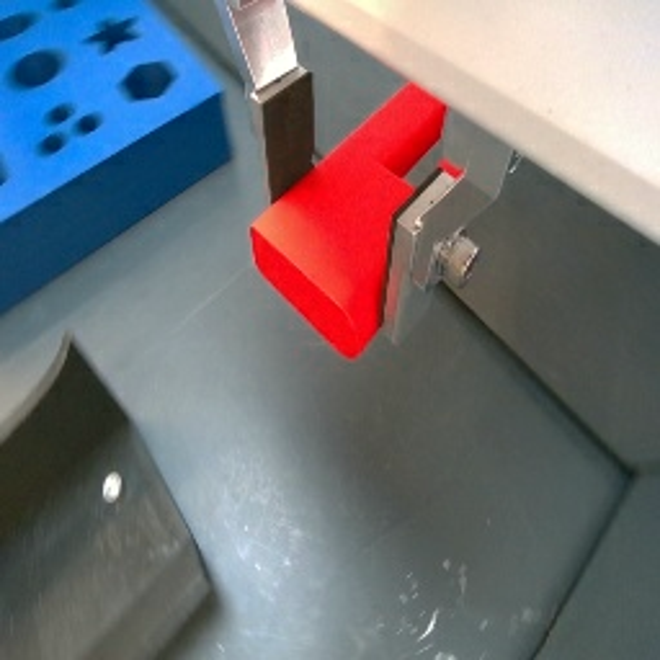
Given pixel (91, 91) and pixel (155, 395), return the one closer to the camera.
Pixel (155, 395)

how far away is pixel (155, 395) from pixel (94, 333)
About 0.063 m

How far are pixel (94, 287) and pixel (65, 37) from each other?
About 0.183 m

What is the distance between the camera and pixel (179, 483)?
About 0.236 m

